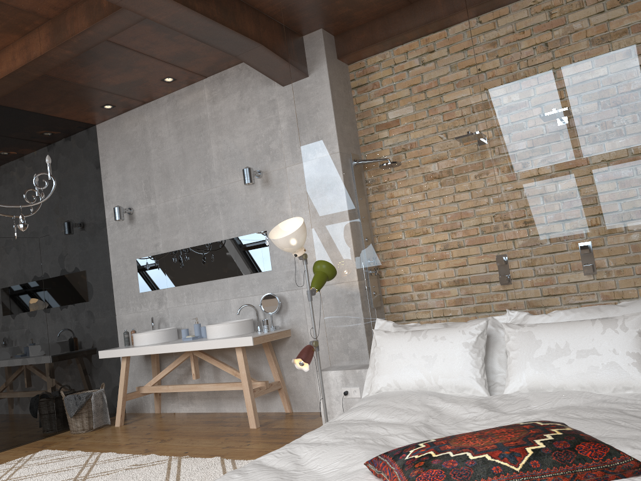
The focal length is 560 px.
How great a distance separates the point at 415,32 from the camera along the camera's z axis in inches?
150

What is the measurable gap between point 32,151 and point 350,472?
5268 mm

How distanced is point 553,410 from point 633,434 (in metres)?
0.42

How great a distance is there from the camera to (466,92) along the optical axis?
362cm

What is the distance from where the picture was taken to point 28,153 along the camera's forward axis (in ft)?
19.0

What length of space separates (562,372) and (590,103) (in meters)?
1.58

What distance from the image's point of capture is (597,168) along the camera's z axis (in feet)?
10.5

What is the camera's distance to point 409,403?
2863mm

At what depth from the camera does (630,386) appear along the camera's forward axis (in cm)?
256

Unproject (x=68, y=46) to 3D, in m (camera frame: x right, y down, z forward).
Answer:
(-1.90, -1.47, 4.19)

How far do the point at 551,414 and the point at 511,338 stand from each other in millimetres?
715

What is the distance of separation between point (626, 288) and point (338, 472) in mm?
2073

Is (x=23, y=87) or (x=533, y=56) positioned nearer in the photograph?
(x=533, y=56)

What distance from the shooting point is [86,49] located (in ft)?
14.0

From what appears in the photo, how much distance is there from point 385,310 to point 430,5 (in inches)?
82.7

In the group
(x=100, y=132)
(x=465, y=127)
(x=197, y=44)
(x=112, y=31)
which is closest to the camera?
(x=465, y=127)

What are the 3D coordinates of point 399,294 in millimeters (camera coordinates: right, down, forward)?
(546, 376, 3857)

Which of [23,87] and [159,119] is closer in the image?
[23,87]

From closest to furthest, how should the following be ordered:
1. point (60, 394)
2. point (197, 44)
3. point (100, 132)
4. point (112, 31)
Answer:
point (112, 31)
point (197, 44)
point (60, 394)
point (100, 132)

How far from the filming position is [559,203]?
3.32m

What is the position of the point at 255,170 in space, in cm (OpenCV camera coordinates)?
(-62, -68, 532)

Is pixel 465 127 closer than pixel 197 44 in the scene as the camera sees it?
Yes

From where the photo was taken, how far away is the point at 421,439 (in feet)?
7.65
